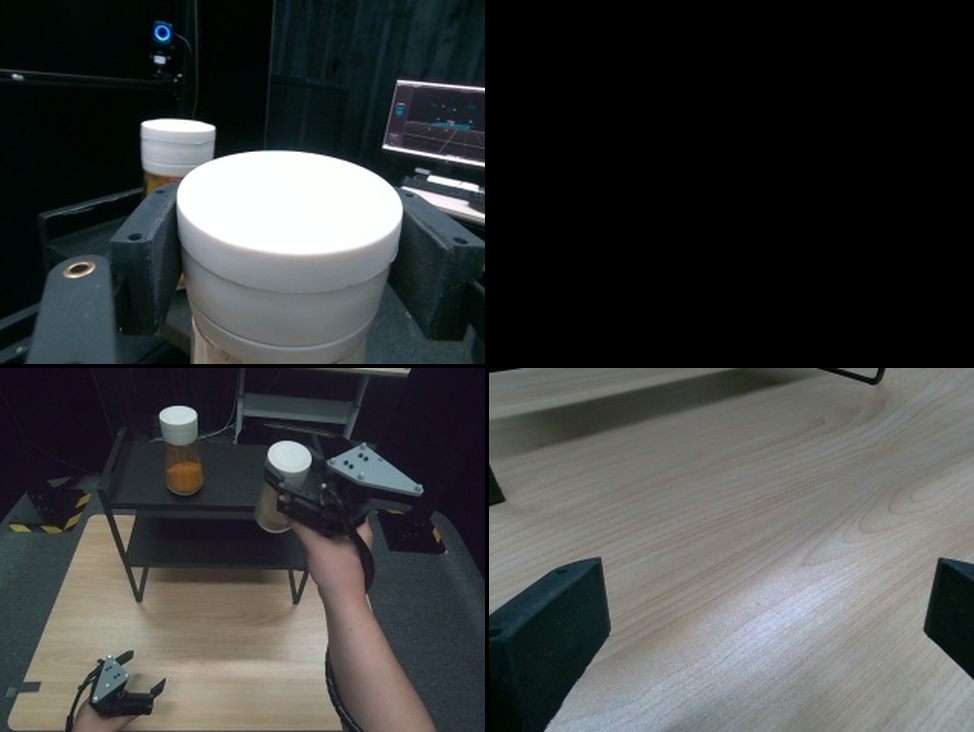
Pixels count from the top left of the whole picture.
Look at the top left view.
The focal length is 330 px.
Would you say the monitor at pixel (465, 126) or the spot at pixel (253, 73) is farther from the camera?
The monitor at pixel (465, 126)
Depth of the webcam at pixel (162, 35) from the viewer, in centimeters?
131.2 centimeters
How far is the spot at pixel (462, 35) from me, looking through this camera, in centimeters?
177.3 centimeters
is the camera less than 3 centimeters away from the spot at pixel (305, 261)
No
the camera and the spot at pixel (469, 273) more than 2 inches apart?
Yes
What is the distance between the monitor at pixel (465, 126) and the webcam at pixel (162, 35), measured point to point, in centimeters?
153.5 centimeters
